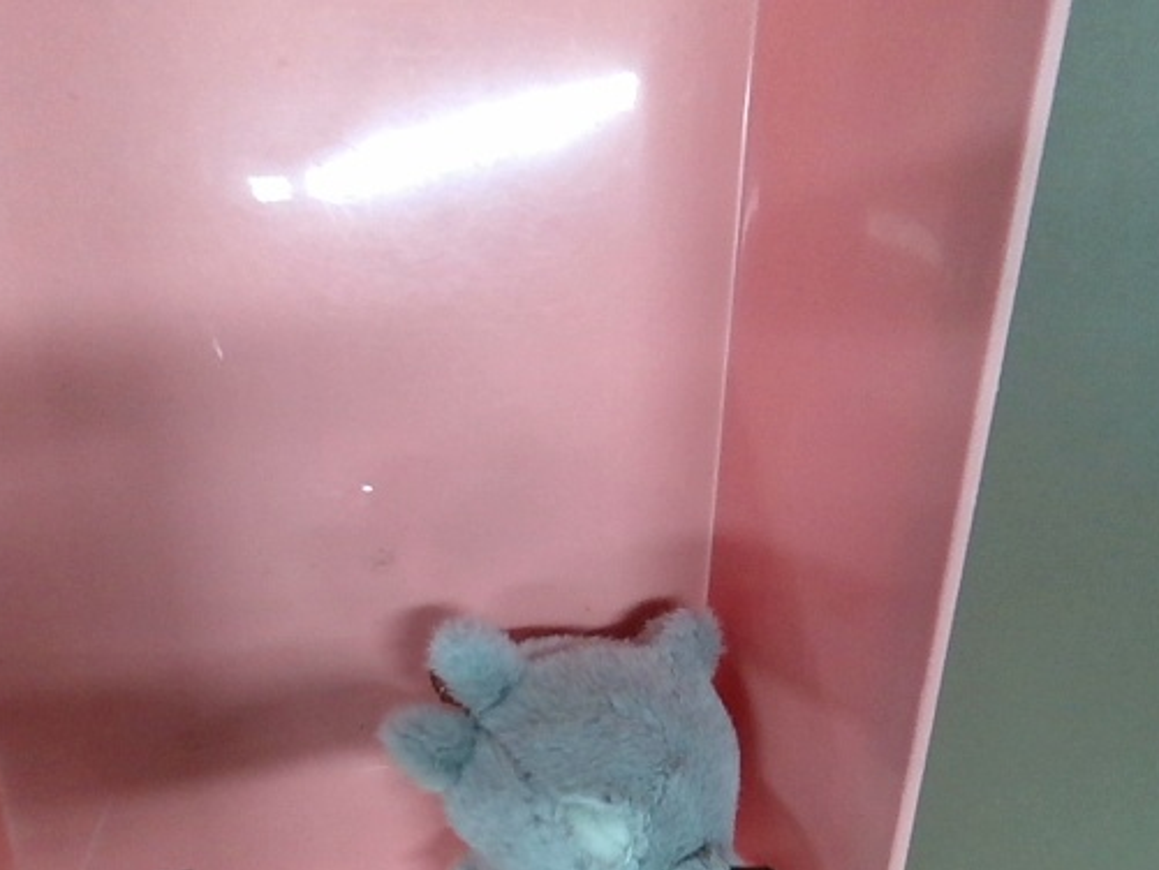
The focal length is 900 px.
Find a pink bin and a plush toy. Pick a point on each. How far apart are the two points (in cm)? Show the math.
Pink bin: pixel (232, 341), depth ~ 23.2 cm
Plush toy: pixel (581, 757), depth ~ 23.5 cm
Gap in the image plane ~ 14.2 cm
Depth gap = 23.5 - 23.2 = 0.3 cm
Distance = sqrt(gap in the image plane**2 + depth gap**2) = sqrt(14.2**2 + 0.3**2) = 14.2 cm
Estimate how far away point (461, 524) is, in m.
0.263
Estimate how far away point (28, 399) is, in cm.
22.6
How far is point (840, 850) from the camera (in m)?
0.233
